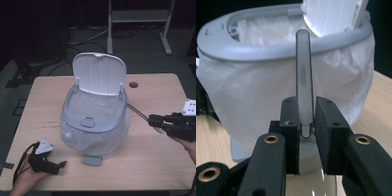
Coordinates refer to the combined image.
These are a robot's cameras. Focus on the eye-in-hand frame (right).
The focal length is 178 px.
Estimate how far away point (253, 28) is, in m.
0.296
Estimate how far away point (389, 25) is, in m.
1.448
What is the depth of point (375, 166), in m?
0.056
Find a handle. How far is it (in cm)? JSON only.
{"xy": [304, 69], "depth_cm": 11.8}
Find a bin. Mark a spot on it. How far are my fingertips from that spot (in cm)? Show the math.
Where the fingertips would meet: pixel (302, 108), depth ≈ 11.2 cm
Bin: pixel (279, 82), depth ≈ 17.5 cm
Ahead = object depth - fingertip depth = 17.5 - 11.2 = 6.3 cm
Right of the fingertips ≈ -1.8 cm
Down from the fingertips ≈ -2.2 cm
Distance = sqrt(ahead^2 + right^2 + down^2) = sqrt(6.3^2 + (-1.8)^2 + (-2.2)^2) = 6.9 cm
